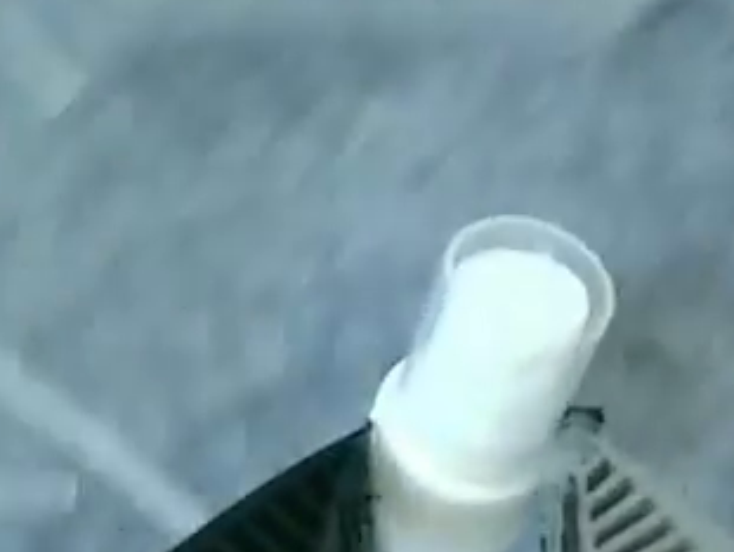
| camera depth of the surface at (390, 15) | 130 mm |
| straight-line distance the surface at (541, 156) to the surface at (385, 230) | 23 mm |
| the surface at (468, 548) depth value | 129 mm |
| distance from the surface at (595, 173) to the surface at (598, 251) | 11 mm |
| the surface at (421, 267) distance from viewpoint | 144 mm |
